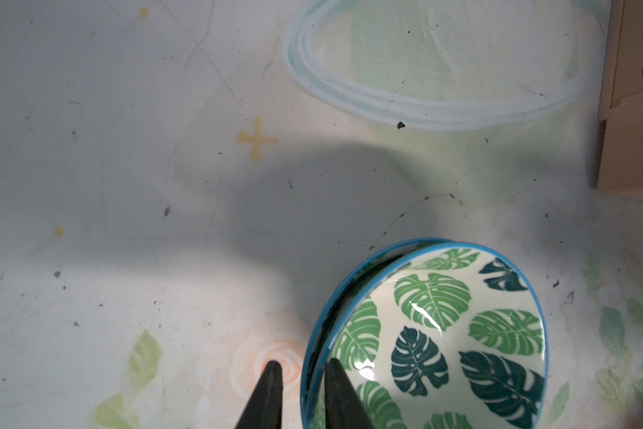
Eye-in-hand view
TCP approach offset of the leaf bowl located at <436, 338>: 44 millimetres
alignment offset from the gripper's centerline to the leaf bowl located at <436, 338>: 82 millimetres to the right / 44 millimetres down
